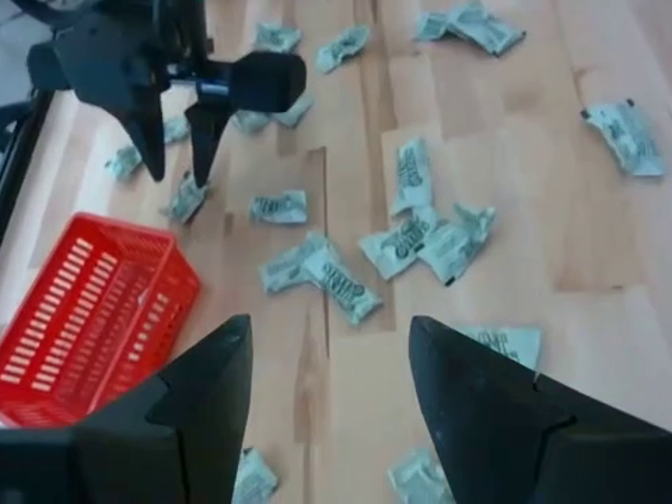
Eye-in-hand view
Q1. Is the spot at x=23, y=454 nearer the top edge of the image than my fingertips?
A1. No.

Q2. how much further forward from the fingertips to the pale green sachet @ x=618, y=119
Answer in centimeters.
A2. About 18.4 centimeters.

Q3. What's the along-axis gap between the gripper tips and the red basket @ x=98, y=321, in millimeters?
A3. About 230 millimeters.

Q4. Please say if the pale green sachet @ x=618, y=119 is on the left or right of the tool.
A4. Right.

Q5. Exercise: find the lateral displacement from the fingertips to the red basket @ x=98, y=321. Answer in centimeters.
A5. Left by 16.7 centimeters.

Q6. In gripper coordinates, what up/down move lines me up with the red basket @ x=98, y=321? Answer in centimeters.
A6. Down by 12.0 centimeters.

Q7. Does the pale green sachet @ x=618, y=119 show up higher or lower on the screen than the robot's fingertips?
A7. Higher.

